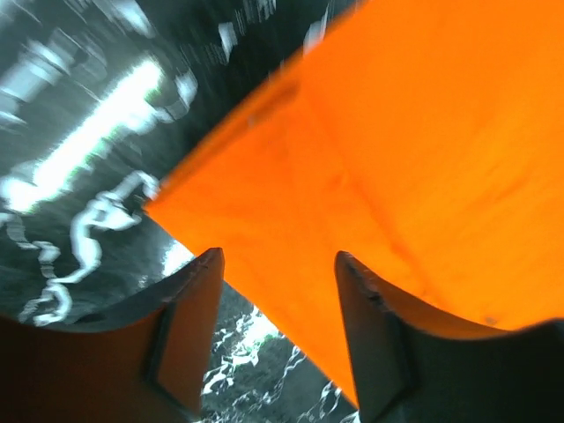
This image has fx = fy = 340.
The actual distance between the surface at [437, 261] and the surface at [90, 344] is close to 266 millimetres.
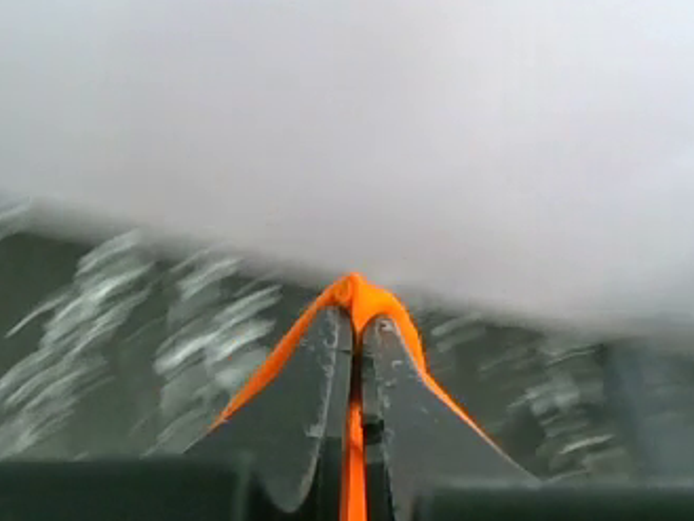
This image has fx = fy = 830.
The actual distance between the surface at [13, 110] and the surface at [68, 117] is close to 37 millimetres.
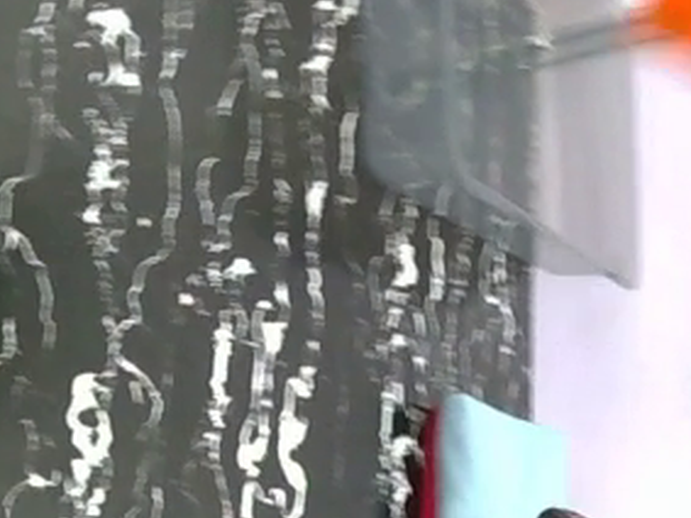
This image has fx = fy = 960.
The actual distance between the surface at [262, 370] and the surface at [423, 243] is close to 241 millimetres.
